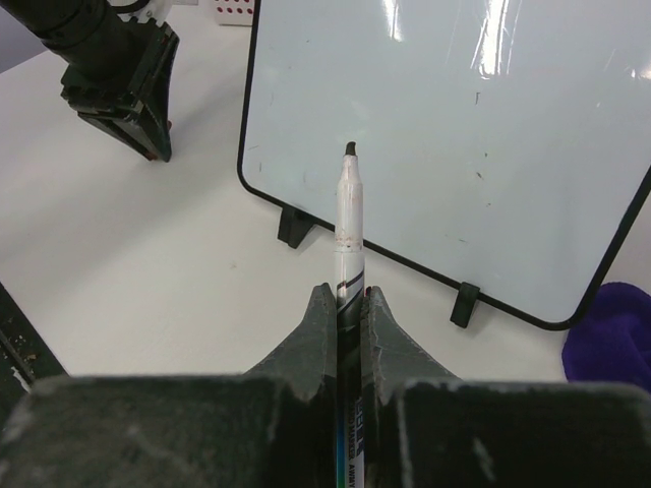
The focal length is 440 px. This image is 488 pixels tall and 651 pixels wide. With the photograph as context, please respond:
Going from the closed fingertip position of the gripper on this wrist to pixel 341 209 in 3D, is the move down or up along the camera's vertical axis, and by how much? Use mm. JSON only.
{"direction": "up", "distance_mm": 27}

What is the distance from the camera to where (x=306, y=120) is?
341 millimetres

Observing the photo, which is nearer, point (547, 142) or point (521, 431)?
point (521, 431)

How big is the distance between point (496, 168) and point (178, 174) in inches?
12.40

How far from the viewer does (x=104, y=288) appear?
1.262 ft

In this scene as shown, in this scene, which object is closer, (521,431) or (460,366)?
(521,431)

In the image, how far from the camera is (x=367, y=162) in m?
0.320

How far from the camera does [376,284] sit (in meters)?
0.347

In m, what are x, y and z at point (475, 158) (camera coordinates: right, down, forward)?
(0.096, -0.055, 0.274)

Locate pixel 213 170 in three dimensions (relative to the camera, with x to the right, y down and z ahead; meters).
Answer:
(-0.112, -0.074, 0.450)

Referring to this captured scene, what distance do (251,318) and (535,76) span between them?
25.6cm

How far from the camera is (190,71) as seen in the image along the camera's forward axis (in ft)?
1.838

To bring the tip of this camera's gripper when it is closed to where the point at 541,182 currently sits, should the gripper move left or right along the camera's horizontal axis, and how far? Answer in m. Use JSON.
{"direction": "right", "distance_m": 0.121}

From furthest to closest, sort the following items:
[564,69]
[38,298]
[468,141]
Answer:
[38,298]
[468,141]
[564,69]

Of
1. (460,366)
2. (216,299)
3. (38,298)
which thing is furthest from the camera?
(38,298)

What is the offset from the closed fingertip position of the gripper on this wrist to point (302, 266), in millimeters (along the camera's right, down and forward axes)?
(-27, 2, 218)

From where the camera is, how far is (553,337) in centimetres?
29.9

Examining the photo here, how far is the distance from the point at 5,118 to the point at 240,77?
11.28 inches

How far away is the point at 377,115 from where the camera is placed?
30.5 cm

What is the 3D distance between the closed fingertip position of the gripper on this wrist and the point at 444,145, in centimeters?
17.2

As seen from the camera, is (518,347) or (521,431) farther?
(518,347)

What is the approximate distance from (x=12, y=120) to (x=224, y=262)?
1.218ft

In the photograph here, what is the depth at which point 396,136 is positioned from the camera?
302 mm

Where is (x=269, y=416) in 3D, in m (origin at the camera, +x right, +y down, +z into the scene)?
(-0.004, 0.013, 0.033)

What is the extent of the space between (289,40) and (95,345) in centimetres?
27.8

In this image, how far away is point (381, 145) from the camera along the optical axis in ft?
1.016

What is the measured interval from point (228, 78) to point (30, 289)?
311 millimetres
